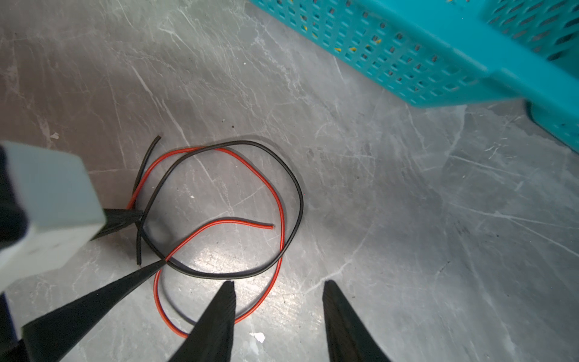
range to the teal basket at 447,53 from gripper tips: 5 inches
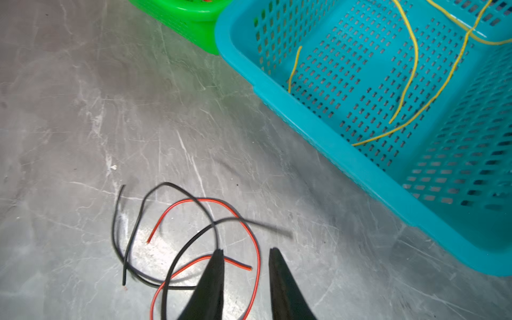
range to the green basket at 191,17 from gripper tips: 8 inches
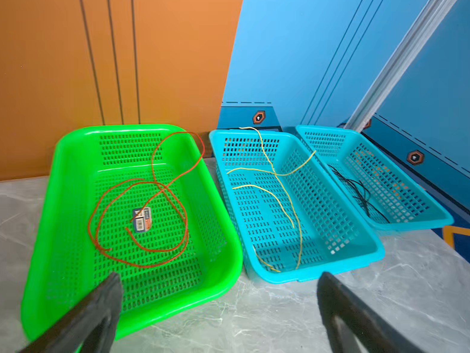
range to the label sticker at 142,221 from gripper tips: 14 inches
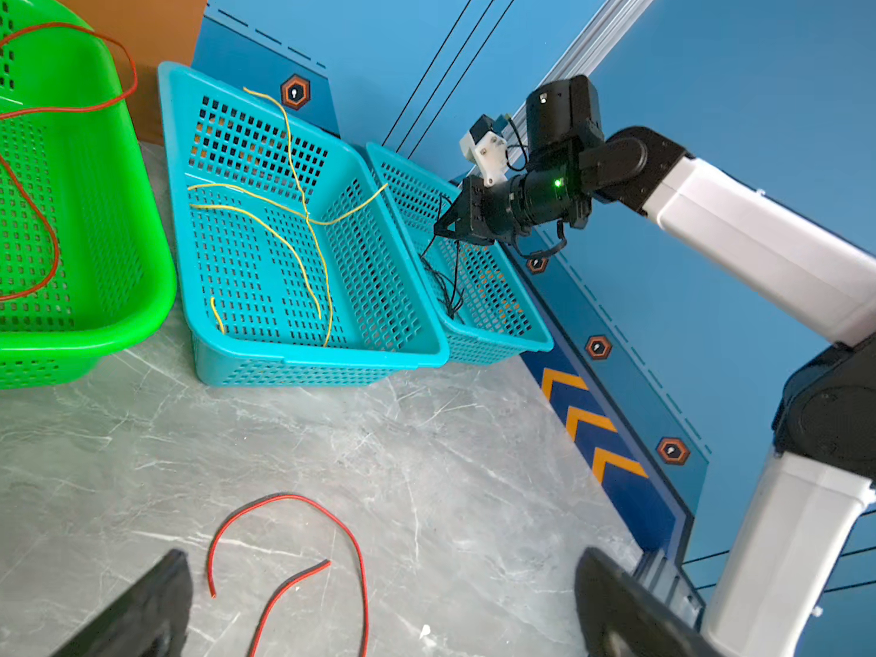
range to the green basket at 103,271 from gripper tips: 13 inches
